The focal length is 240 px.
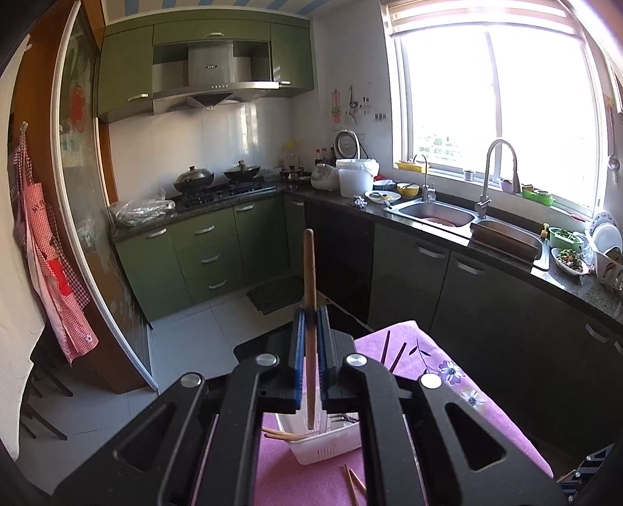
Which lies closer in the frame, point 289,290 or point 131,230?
point 131,230

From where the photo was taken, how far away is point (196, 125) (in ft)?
5.38

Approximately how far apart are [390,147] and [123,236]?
1.89 meters

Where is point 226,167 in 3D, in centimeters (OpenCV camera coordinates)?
(-72.9, -77.4, 192.2)

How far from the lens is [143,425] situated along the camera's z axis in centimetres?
4.1

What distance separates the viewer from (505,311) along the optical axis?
2.063 feet

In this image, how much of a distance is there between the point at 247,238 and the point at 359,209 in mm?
917

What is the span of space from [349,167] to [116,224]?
1.57 metres

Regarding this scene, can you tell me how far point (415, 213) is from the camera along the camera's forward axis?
1220mm

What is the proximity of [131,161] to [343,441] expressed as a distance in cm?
213.9

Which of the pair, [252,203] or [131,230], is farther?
[252,203]

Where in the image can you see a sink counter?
[467,222]

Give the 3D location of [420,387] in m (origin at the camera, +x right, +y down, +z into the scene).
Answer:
(0.036, 0.042, 0.062)

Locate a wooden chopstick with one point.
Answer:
(310, 280)

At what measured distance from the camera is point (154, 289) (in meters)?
1.44

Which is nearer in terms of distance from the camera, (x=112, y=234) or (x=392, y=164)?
(x=112, y=234)

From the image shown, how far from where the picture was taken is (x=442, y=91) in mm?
1089

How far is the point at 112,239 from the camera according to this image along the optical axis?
1.16 m

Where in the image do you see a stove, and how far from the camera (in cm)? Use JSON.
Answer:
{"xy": [218, 191], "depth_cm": 172.3}

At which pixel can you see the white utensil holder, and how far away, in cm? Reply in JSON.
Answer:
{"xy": [327, 444], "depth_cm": 22.1}

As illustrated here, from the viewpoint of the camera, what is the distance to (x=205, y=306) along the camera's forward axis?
5.716 ft
